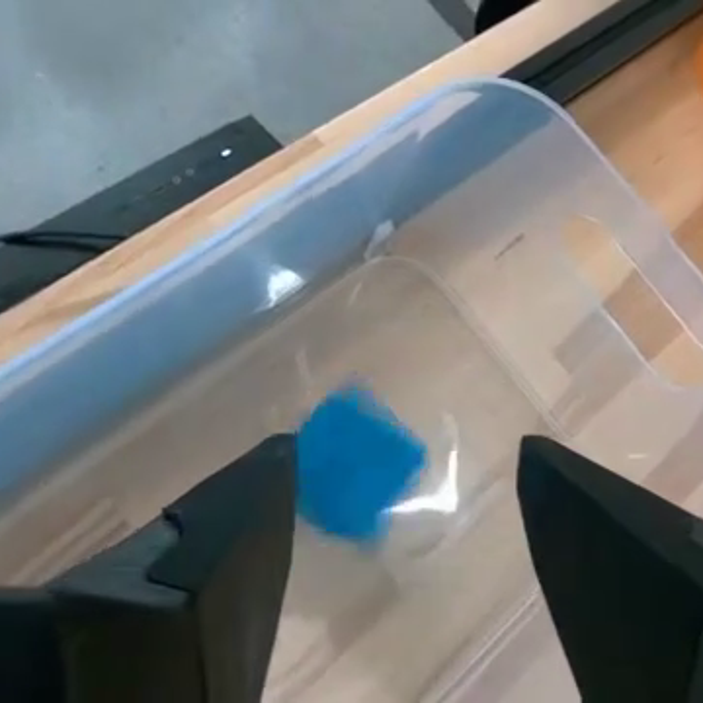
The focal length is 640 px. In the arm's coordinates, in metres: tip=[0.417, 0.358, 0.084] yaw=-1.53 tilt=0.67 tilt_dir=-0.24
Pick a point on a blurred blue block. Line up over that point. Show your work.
Blurred blue block: at (358, 459)
Where the gripper would land: (362, 491)
Error right in the picture ≈ -0.002 m
Error up in the picture ≈ 0.007 m
Picture right, in the arm's axes = (cos(yaw), sin(yaw)) = (cos(-1.53), sin(-1.53)) = (0.041, -0.999)
Picture up, in the arm's axes = (-sin(yaw), cos(yaw)) = (0.999, 0.041)
Move = error right × picture right + error up × picture up = -0.002 × (0.041, -0.999) + 0.007 × (0.999, 0.041) = (0.007, 0.002) m
Target = tip + move = (0.417, 0.358) + (0.007, 0.002) = (0.424, 0.360) m
Distance to move = √(0.007² + 0.002²) = 0.007 m
Already lined up (within 0.02 m)? 0.007 < 0.02, so yes
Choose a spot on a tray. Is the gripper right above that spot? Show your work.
Tray: at (651, 391)
Where the gripper would land: (362, 491)
Error right in the picture ≈ 0.117 m
Error up in the picture ≈ 0.041 m
Picture right, in the arm's axes = (cos(yaw), sin(yaw)) = (cos(-1.53), sin(-1.53)) = (0.041, -0.999)
Picture up, in the arm's axes = (-sin(yaw), cos(yaw)) = (0.999, 0.041)
Move = error right × picture right + error up × picture up = 0.117 × (0.041, -0.999) + 0.041 × (0.999, 0.041) = (0.046, -0.115) m
Target = tip + move = (0.417, 0.358) + (0.046, -0.115) = (0.463, 0.243) m
Distance to move = √(0.046² + (-0.115)²) = 0.124 m
Lined up (within 0.02 m)? 0.124 ≥ 0.02, so no
